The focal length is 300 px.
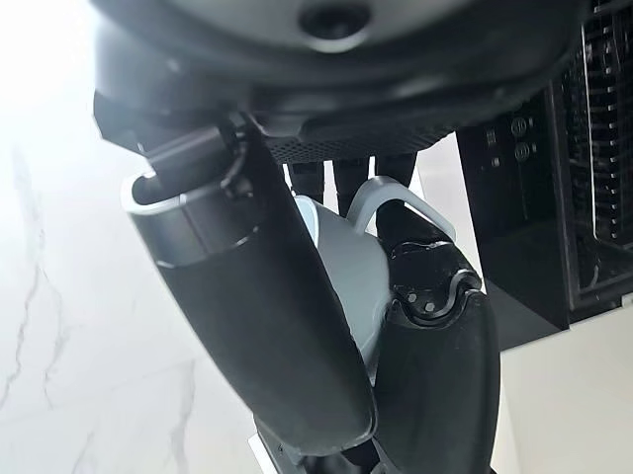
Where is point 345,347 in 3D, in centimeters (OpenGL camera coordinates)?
(0.9, -2.9, -8.7)

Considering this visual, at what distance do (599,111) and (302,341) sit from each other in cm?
40.3

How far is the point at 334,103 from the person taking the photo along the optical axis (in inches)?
2.32

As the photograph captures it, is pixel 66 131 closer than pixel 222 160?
No

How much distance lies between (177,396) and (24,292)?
0.273 meters

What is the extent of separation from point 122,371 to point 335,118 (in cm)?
54.4

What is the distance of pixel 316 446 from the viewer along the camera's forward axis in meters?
0.092

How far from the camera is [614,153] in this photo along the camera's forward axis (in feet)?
1.024

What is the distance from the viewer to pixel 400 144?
8.3 cm

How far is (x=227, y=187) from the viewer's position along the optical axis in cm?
6.2

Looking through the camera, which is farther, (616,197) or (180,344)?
(180,344)

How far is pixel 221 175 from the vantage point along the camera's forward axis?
0.062 meters

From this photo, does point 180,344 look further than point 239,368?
Yes

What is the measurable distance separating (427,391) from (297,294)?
0.072 meters

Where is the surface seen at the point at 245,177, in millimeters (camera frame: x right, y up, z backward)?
(-15, 15, -64)

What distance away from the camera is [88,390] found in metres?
0.459

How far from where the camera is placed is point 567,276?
34.7cm
